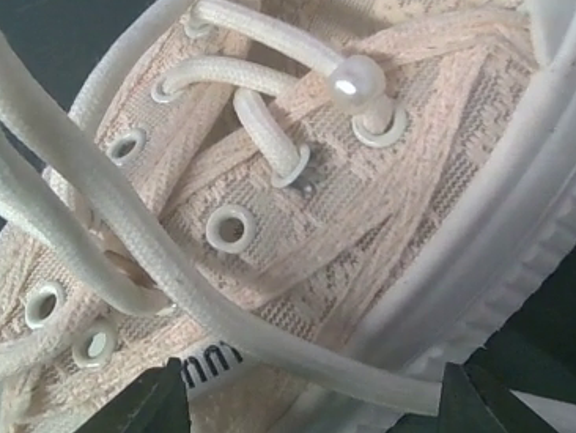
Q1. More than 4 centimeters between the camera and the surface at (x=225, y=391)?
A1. Yes

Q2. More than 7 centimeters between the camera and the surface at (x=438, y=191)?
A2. Yes

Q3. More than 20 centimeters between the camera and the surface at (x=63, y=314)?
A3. No

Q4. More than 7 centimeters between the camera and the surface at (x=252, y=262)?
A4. Yes

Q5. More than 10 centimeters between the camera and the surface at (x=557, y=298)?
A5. Yes

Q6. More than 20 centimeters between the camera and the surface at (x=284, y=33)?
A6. No

